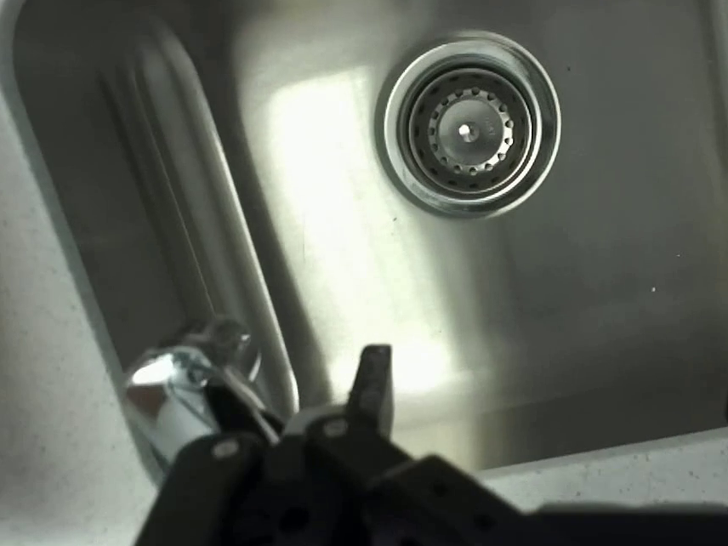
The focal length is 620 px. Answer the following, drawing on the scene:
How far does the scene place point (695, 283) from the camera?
390mm

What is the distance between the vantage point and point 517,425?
0.37 meters

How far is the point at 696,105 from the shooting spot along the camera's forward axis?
370 millimetres

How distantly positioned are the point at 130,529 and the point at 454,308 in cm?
23.1

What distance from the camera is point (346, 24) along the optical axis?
402 mm

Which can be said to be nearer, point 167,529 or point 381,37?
point 167,529

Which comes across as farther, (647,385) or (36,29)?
(647,385)

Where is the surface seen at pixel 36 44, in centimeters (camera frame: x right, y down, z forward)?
(-14.9, -10.5, 31.0)

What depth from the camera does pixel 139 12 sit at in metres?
0.39

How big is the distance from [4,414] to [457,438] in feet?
0.78

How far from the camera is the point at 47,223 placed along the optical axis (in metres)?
0.30

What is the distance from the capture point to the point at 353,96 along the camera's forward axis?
0.41 meters

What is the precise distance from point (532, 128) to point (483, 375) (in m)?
0.17

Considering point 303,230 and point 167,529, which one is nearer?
point 167,529

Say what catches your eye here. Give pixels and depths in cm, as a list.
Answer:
- spout [184,387]: 14.7 cm

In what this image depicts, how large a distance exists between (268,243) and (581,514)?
0.36 meters

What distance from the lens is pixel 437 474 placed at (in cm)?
9.4

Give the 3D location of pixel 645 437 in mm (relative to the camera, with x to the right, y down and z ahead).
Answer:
(135, 79, 285)
